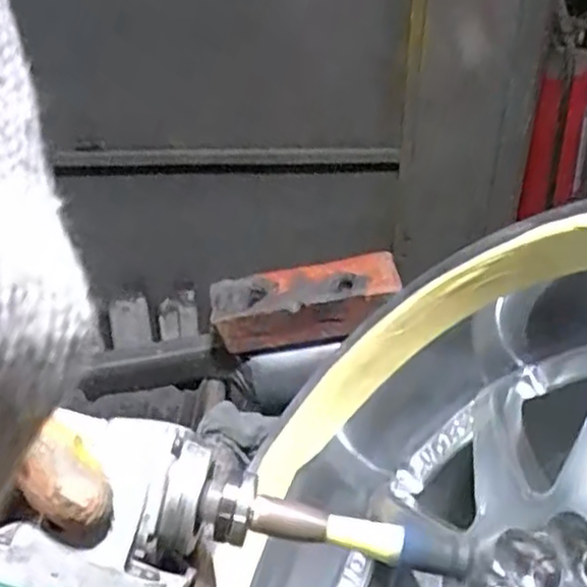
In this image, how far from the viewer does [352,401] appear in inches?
21.11

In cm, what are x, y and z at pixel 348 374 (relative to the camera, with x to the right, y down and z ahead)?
(4.0, 6.0, 53.0)

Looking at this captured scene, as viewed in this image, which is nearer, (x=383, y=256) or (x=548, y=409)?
(x=548, y=409)

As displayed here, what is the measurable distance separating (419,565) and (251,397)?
1.381ft

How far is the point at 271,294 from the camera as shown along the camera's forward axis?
0.655 meters

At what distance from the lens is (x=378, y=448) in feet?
1.884

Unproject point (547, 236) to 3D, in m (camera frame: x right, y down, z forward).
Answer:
(0.153, -0.034, 0.434)

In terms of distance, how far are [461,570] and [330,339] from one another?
39.1 cm

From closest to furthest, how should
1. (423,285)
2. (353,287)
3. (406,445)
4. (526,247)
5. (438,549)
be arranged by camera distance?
(438,549), (526,247), (423,285), (406,445), (353,287)

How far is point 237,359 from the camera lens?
26.55 inches

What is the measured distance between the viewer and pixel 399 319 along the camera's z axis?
50.6 centimetres

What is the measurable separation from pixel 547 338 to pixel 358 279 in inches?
7.53

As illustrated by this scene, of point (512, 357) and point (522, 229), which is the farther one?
point (512, 357)

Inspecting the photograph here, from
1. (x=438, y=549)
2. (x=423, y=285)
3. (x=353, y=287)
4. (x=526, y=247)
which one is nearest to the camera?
(x=438, y=549)

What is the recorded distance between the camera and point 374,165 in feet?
4.833

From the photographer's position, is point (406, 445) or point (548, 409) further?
point (406, 445)

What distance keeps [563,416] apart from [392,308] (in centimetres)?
14.0

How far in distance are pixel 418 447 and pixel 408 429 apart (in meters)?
0.018

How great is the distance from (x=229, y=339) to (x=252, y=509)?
38.6 centimetres

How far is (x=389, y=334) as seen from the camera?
0.512m

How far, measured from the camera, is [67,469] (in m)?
0.244

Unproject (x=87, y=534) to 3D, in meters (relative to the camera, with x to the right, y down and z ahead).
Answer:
(-0.070, 0.082, 0.247)

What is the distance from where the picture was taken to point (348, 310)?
640mm
